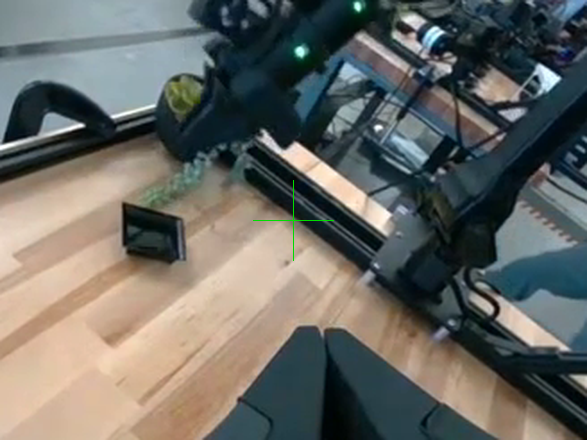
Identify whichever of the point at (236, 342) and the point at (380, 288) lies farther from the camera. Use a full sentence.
Of the point at (236, 342) and the point at (380, 288), the one with the larger depth is the point at (380, 288).
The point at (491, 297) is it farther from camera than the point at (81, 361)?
Yes
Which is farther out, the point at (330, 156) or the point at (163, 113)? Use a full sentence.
In this photo, of the point at (330, 156) and the point at (163, 113), the more distant one is the point at (330, 156).
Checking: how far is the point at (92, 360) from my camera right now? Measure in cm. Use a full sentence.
The image puts the point at (92, 360) at a depth of 41.6 cm.
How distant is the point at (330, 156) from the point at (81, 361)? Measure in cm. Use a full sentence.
Going straight from the point at (81, 361) to the point at (330, 156) covers 252.9 cm.
